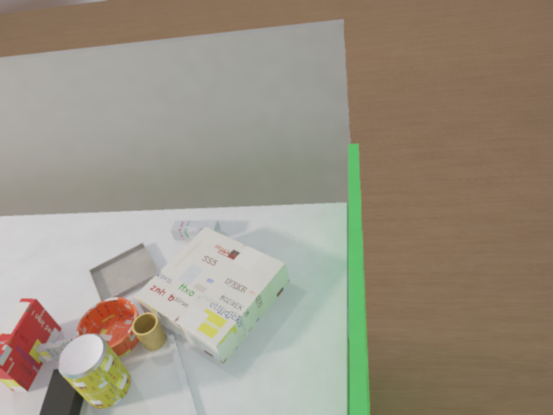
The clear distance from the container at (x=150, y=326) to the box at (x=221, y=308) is 7mm.
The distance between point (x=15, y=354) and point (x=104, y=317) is 153mm.
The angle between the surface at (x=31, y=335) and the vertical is 0 degrees.
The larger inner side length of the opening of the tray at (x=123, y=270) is 118mm.
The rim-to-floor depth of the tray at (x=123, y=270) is 10mm.
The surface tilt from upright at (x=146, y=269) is 90 degrees.
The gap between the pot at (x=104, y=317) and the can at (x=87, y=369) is 7mm.
